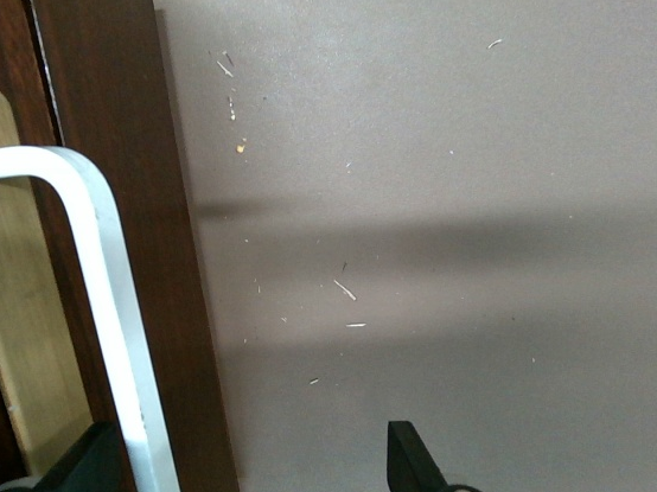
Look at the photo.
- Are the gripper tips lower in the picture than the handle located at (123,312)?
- yes
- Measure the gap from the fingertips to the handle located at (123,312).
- around 6.8 cm
